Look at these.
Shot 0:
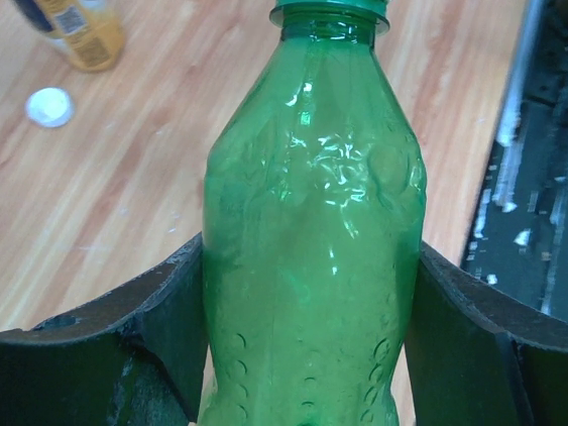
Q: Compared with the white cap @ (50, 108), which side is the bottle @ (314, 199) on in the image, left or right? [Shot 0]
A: Right
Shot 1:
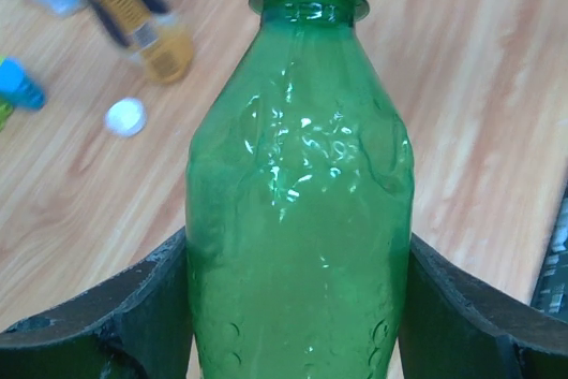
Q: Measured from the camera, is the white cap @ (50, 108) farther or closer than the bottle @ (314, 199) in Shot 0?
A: Farther
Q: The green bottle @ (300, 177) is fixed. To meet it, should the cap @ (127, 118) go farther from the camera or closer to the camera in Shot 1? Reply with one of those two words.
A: Closer
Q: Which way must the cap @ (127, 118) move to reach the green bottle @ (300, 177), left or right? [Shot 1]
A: Right
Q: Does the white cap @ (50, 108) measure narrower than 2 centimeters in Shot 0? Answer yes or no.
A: No
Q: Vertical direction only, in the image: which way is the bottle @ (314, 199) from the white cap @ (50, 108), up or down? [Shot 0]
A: Down
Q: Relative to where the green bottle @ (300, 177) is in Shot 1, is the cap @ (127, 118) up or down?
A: Up
